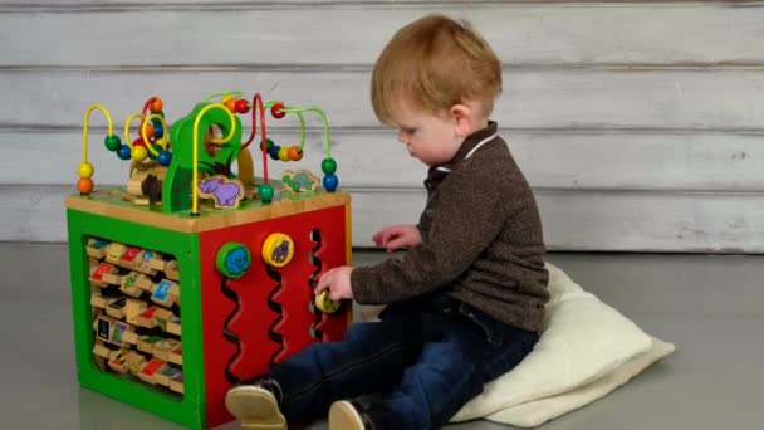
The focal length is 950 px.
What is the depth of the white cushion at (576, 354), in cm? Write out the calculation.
Edge pixels: (553, 264), (456, 422)
True span ≈ 29.2 cm
Span in pixels = sqrt((553 - 456)^2 + (422 - 264)^2) = 185 px
Depth = focal length * true span / span in pixels = 950 * 29.2 / 185 = 149.9 cm
